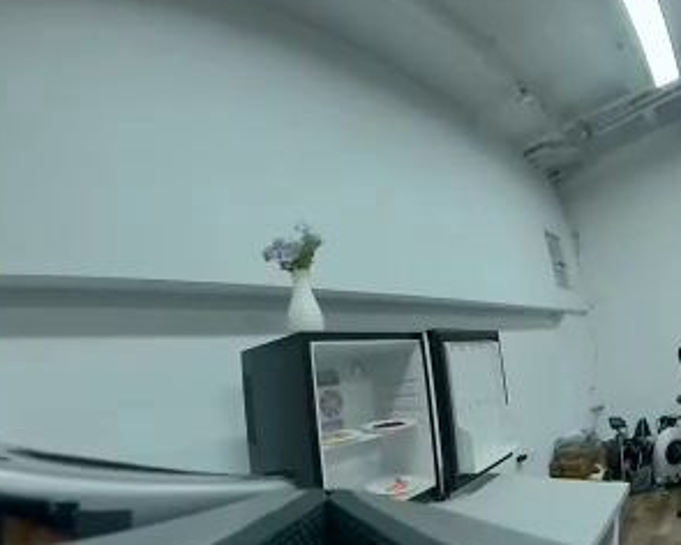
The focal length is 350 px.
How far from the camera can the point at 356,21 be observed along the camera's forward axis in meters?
1.99

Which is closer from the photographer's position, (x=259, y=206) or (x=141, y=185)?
(x=141, y=185)

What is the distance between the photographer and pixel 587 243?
3.40 m

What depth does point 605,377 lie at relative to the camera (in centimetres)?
301.9

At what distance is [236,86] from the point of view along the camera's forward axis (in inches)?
57.68

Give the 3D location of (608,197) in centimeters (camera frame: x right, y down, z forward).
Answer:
(285.4, -89.1, 324.5)

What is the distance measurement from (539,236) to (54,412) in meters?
3.41

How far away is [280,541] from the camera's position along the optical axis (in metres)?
0.07

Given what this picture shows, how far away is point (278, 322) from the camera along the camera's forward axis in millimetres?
1374

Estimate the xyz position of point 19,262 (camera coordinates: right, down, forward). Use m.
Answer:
(-0.915, -0.063, 0.795)

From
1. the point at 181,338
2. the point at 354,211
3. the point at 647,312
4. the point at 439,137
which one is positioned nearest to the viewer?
the point at 181,338

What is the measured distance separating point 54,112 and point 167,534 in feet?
4.82

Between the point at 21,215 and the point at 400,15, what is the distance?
222.3 centimetres

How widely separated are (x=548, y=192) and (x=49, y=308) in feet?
13.58

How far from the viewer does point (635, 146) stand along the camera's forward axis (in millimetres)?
3009

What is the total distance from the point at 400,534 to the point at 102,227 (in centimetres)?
119.4

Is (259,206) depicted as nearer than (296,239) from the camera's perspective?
No

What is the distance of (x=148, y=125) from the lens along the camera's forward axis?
46.15 inches

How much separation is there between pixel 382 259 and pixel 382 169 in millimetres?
544

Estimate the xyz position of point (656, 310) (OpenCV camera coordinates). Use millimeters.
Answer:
(3087, 261, 2717)

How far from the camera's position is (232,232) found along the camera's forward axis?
122.3cm

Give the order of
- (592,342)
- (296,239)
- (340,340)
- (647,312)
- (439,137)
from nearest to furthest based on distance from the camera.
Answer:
(340,340) < (296,239) < (439,137) < (647,312) < (592,342)

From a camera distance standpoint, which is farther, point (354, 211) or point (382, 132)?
point (382, 132)
